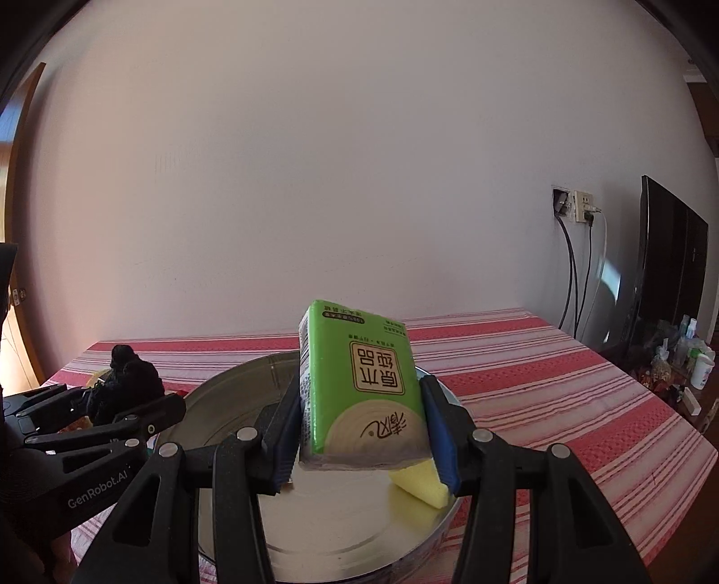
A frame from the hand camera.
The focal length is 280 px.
**How much distance separates the camera from the point at (441, 393)? Don't use digits.**
ten centimetres

**How far is the point at (265, 95) from me, looking through this camera? Don't use digits.**
forty centimetres

**Which sits in front relative to the camera, the point at (426, 527) or the point at (424, 257)?**
the point at (426, 527)

**What distance separates the point at (571, 218) from the camera? Don't use digits.**
fifty-four centimetres

**I want to know how far the point at (202, 272) is from the camera. Don't use digits.**
fifty centimetres

**Camera distance of the point at (500, 110)? Don't use digits.**
forty-four centimetres

**How far does the point at (202, 272) sit from the point at (571, 218)? Don't use digits.**
eighty-nine centimetres

